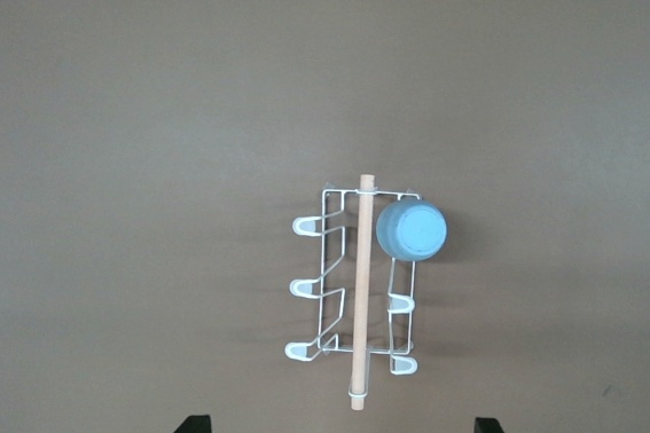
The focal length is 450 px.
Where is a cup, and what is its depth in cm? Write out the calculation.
Pixel: (412, 231)
Endpoints: (411, 199), (411, 261)
Span in the image = 261 - 199 = 62 px
True span ≈ 6.6 cm
Depth = focal length · true span / span in the image = 450 · 6.6 / 62 = 47.9 cm
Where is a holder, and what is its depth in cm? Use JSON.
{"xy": [334, 297], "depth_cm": 64.3}
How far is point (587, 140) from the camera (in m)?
0.593
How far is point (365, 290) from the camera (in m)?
0.461
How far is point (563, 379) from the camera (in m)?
0.651
